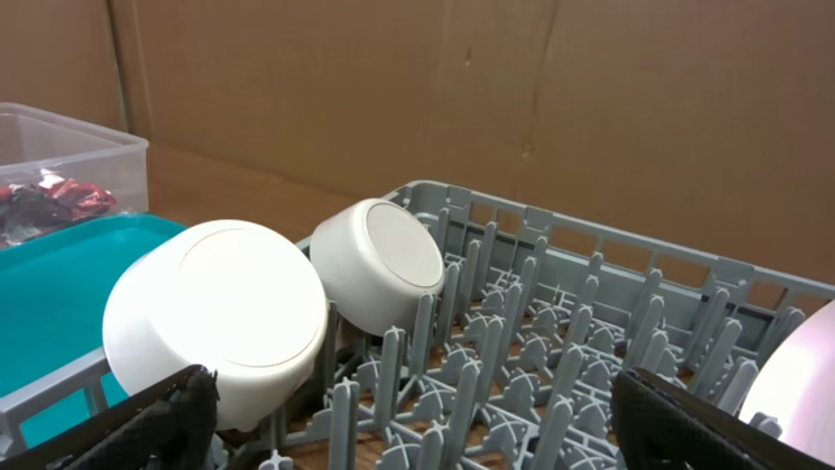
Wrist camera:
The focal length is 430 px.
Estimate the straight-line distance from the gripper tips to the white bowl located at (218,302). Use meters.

0.163 m

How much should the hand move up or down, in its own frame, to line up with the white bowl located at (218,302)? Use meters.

0.054 m down

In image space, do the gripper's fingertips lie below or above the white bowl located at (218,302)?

below

